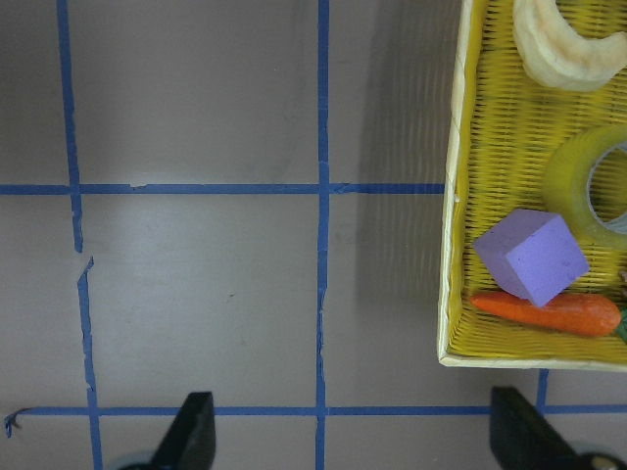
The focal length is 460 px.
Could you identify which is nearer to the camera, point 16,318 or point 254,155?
point 254,155

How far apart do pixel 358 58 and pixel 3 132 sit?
348 millimetres

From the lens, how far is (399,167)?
0.444m

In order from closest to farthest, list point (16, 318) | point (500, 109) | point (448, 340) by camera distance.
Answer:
point (448, 340) < point (500, 109) < point (16, 318)

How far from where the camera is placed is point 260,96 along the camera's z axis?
431mm

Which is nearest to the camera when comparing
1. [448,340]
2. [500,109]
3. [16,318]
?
[448,340]

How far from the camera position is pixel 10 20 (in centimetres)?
41.8

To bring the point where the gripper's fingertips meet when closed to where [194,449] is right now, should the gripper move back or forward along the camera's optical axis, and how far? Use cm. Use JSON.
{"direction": "back", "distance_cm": 3.7}

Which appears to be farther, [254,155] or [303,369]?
[303,369]

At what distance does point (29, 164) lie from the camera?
44.1 cm

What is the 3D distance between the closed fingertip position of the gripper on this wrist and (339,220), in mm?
301

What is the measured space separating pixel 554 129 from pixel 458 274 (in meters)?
0.168

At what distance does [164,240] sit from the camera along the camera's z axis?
45.4 centimetres

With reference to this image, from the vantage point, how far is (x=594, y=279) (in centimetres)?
45.9

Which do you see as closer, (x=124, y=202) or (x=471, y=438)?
(x=124, y=202)

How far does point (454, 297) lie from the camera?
0.410m

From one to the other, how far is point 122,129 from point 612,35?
1.492ft

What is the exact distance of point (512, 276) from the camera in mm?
397

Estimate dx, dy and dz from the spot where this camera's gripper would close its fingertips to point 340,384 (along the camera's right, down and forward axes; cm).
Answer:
(1.5, 9.9, 32.2)

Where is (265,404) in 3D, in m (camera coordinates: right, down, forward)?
(-0.052, 0.180, 0.486)

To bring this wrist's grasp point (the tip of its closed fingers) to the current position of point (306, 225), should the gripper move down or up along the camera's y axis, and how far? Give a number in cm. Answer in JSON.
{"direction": "up", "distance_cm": 6.9}

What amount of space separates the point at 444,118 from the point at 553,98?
0.338ft

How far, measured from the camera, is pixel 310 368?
479mm

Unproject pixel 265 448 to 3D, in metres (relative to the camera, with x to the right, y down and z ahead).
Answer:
(-0.054, 0.231, 0.495)

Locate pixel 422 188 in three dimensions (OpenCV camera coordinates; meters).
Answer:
(0.106, -0.047, 0.448)

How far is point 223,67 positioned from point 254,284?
0.697 ft

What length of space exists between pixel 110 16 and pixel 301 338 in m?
0.360
